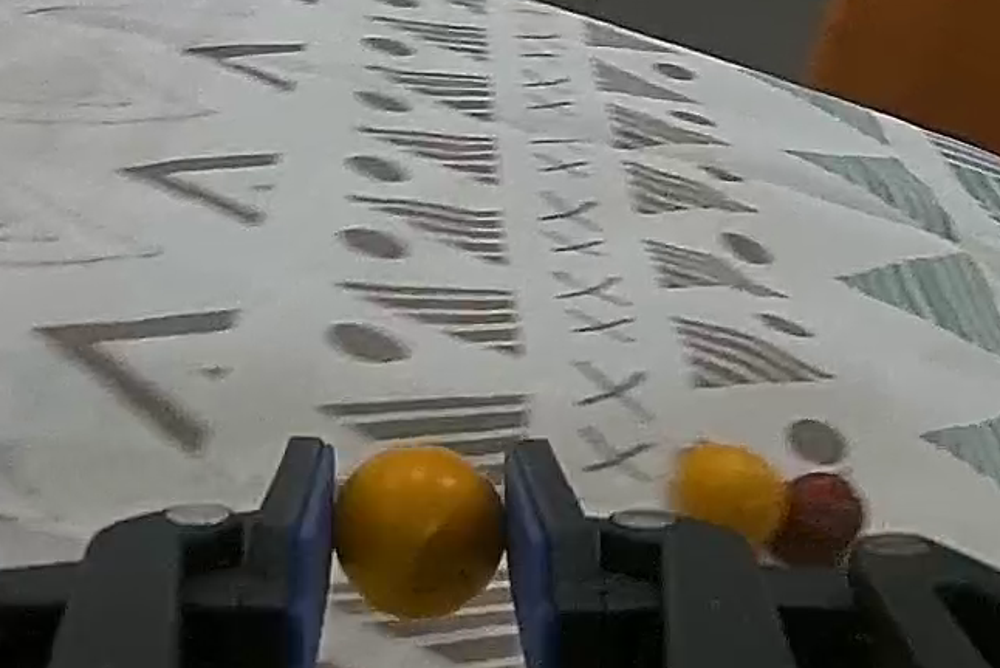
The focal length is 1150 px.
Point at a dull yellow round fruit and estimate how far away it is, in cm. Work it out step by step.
Position in the image: (415, 512)
Opposite edges: (419, 447), (419, 617)
Size in pixels = 617 - 447 = 170 px
Physical size ~ 2.1 cm
Distance = focal length * physical size / size in pixels = 1150 * 2.1 / 170 = 14.2 cm
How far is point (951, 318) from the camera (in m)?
0.376
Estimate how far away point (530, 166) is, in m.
0.389
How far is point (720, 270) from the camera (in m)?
0.357
